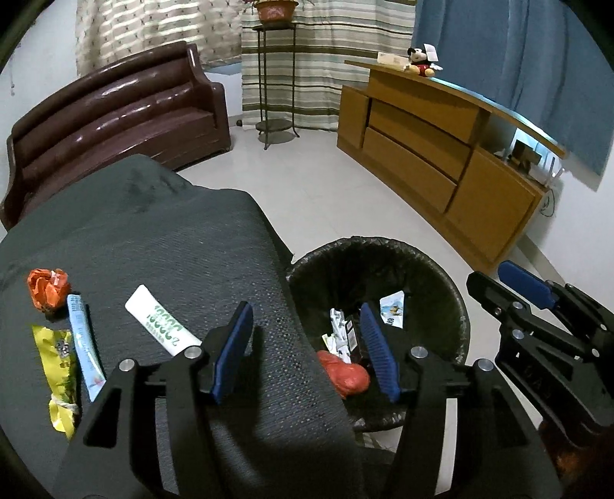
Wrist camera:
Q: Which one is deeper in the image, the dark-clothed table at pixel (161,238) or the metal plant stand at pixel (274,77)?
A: The metal plant stand is farther.
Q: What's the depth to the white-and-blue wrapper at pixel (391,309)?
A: 12.3 inches or so.
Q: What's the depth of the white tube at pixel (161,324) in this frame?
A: Looks like 4.6 inches.
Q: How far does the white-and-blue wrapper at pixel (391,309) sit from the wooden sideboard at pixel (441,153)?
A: ~33.6 inches
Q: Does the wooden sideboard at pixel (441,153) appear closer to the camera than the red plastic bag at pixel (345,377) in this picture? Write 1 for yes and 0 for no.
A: 0
